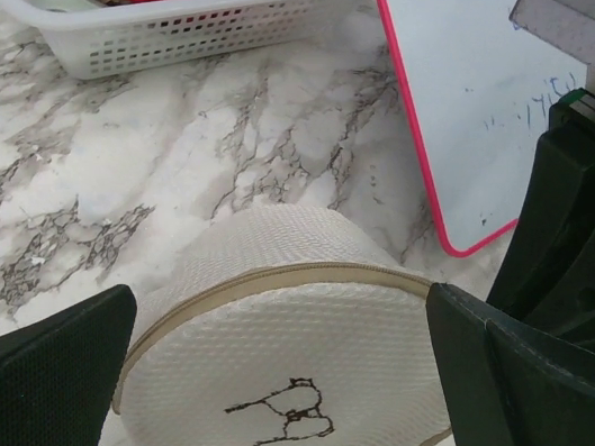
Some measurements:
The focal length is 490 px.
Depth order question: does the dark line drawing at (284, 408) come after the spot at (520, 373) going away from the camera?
Yes
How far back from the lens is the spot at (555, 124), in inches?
Close to 6.6 inches.
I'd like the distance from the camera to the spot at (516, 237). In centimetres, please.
The spot at (516, 237) sits about 18.4 centimetres away.
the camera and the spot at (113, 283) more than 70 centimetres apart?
No
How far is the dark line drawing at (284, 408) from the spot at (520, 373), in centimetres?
The distance is about 12.6 centimetres.
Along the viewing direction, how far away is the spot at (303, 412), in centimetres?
I'd say 20.0 centimetres.
